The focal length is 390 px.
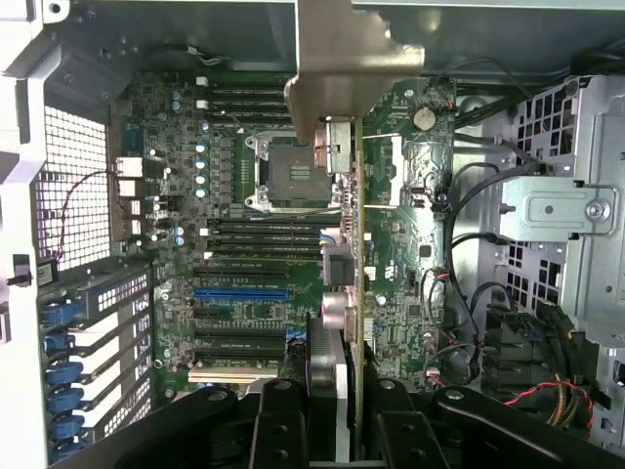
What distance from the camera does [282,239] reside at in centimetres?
36.6

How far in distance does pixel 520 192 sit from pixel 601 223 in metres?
0.066

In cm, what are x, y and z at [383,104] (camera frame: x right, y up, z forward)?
(6.6, 12.4, 35.1)

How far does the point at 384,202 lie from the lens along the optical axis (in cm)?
36.2

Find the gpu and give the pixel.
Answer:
(358,245)

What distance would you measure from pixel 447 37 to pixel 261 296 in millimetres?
263

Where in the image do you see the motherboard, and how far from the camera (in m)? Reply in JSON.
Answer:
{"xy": [245, 195], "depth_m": 0.362}

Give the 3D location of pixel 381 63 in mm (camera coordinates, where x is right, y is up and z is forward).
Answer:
(14, 36, 79)

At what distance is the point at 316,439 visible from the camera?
10.6 cm

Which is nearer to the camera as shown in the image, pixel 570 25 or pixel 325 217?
pixel 570 25

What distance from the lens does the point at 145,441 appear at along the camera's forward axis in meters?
0.080

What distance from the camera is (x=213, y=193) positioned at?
0.363m

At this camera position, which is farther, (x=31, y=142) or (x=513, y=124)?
(x=513, y=124)

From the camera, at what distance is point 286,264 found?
14.53 inches

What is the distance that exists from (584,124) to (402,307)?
8.25 inches

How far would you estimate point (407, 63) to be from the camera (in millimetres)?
79

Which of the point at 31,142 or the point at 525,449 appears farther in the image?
the point at 31,142

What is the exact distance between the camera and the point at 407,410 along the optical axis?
9.5 cm

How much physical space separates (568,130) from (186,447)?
12.90 inches
